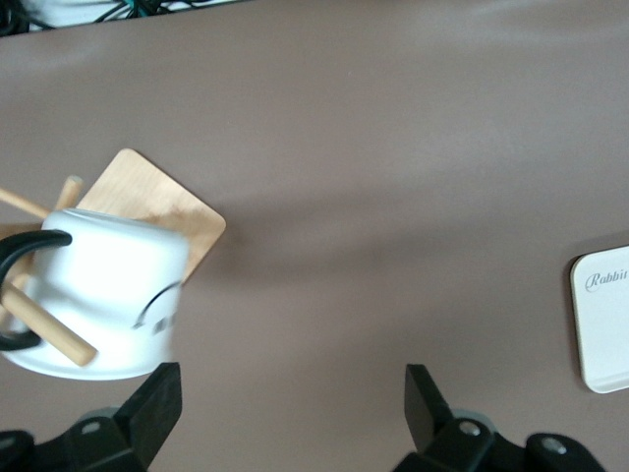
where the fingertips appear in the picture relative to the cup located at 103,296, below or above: below
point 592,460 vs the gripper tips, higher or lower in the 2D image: lower
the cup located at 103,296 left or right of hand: left
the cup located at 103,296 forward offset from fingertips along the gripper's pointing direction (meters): 0.06
